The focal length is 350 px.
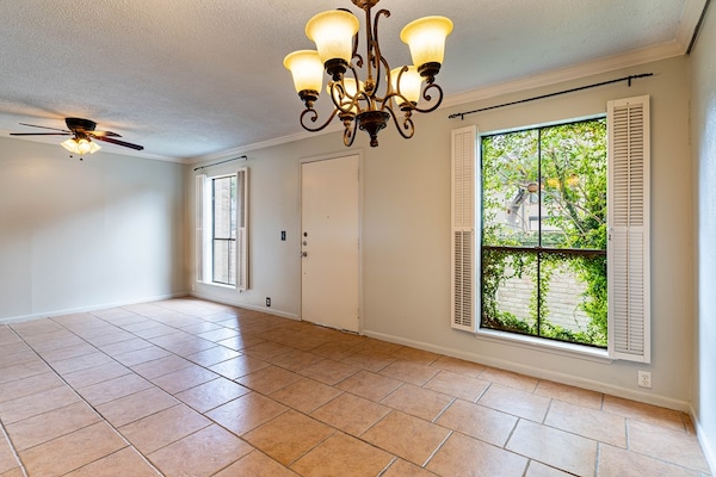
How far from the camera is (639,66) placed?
8.30ft

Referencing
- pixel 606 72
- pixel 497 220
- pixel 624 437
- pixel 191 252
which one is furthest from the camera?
pixel 191 252

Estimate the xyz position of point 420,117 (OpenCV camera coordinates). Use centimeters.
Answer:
(63, -124, 353)

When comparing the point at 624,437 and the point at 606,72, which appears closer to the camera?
the point at 624,437

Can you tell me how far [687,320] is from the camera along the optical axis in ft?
7.90

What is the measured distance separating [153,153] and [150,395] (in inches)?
174

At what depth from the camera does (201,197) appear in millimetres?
5952

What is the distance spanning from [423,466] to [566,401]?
136 centimetres

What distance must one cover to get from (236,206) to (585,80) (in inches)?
181

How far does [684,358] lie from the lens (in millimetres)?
2427

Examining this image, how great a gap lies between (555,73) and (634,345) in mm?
2130

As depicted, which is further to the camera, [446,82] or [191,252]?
[191,252]

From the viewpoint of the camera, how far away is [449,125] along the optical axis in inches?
132

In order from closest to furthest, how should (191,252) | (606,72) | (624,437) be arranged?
(624,437) < (606,72) < (191,252)

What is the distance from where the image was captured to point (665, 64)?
245 cm

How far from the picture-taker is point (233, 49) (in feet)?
7.77

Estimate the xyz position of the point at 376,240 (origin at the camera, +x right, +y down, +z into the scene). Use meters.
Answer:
(0.20, 0.02, 3.89)

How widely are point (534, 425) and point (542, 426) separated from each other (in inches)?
1.9

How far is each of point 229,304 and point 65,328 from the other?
2066 mm

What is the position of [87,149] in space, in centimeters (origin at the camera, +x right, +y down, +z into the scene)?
(-302, -100, 378)

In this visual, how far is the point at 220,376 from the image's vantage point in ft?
9.70

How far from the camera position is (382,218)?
12.6 ft
